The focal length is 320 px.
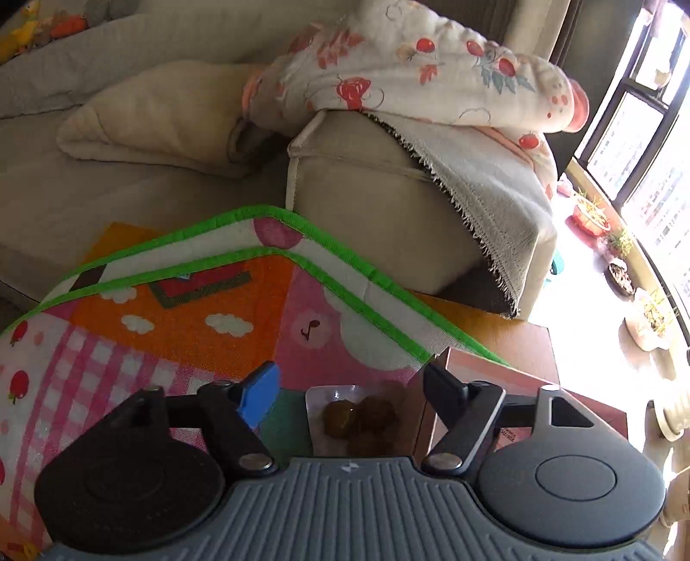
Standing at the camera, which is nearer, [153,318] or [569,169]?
[153,318]

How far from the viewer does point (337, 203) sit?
0.256 metres

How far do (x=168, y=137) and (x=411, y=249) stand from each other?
0.391m

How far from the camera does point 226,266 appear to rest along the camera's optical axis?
0.899 ft

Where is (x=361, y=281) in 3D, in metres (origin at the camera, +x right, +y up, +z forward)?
(0.011, 0.009, 0.294)

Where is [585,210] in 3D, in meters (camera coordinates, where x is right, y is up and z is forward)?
(1.578, 0.545, 1.687)

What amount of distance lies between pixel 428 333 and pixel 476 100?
220mm

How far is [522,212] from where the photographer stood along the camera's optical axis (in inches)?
8.54

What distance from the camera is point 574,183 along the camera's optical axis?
84.16 inches

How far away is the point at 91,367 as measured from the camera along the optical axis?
0.188m

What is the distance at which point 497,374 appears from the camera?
190mm

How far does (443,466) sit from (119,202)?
535 mm

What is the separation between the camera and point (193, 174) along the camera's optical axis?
1.513 ft

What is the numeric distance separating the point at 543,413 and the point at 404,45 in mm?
315

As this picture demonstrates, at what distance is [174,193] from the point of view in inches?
16.85

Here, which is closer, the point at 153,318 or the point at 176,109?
the point at 153,318

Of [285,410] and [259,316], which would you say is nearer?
[285,410]

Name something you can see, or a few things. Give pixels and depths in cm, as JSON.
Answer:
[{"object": "floral quilt", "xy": [410, 65], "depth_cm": 24.0}, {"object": "folded cream blanket", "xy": [151, 117], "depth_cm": 37.7}]
